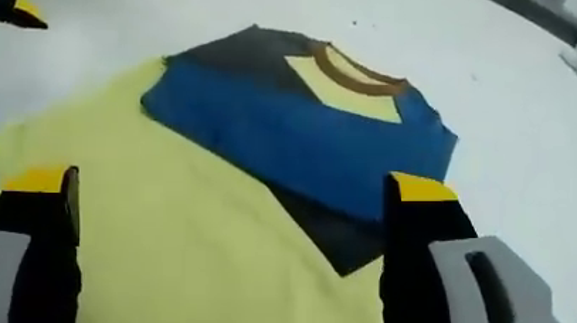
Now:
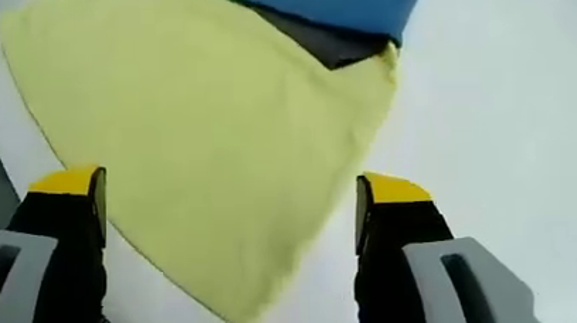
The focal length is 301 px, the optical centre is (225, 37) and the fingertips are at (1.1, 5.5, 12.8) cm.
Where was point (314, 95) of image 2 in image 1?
[320, 307]
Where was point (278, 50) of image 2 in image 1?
[287, 245]
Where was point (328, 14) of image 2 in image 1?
[350, 198]
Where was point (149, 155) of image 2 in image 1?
out of view
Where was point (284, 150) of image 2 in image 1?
out of view
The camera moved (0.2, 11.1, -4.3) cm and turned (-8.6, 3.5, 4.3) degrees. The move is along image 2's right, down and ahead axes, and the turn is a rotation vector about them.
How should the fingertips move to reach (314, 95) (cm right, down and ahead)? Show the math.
Same point in image 1: (320, 307)
Lens distortion: too large to triangulate
Estimated depth ~ 20.4 cm
Right of the camera ~ 6.3 cm
Down from the camera ~ 4.1 cm
From the fingertips = (right, down, depth) - fingertips = (6.3, 4.1, 20.4) - (1.1, 5.5, 12.8) = (5.2, -1.4, 7.6) cm
Would closing now pinch that exact spot? no
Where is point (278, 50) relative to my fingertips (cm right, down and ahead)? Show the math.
Same point in image 1: (287, 245)
Lens distortion: too large to triangulate
Estimated depth ~ 24.1 cm
Right of the camera = (x - centre x) * depth / focal length = (278 - 225) * 24.1 / 301 = 4.2 cm
Down from the camera = (y - centre y) * depth / focal length = (50 - 37) * 24.1 / 301 = 1.0 cm
From the fingertips = (right, down, depth) - fingertips = (4.2, 1.0, 24.1) - (1.1, 5.5, 12.8) = (3.1, -4.5, 11.3) cm
Would closing now pinch that exact spot? no
